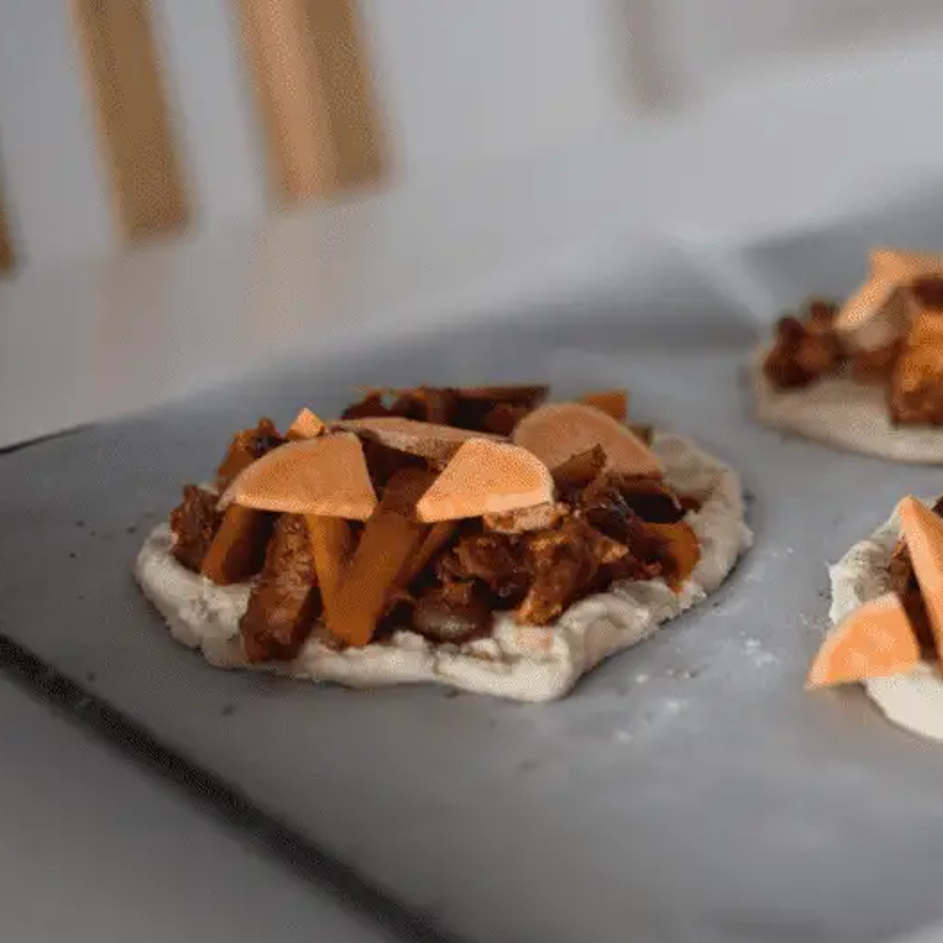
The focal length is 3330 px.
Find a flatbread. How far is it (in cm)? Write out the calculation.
Location: (510, 637)
Opposite edges: (176, 637), (730, 573)
Size in pixels = √((730 - 176)² + (637 - 573)²) = 558 px
True size ≈ 11.7 cm
Depth = focal length × true size / size in pixels = 3330 × 11.7 / 558 = 69.8 cm
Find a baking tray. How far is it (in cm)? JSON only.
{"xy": [845, 816], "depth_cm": 63.1}
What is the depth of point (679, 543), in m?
0.72
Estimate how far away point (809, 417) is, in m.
0.81
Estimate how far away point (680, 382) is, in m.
0.84
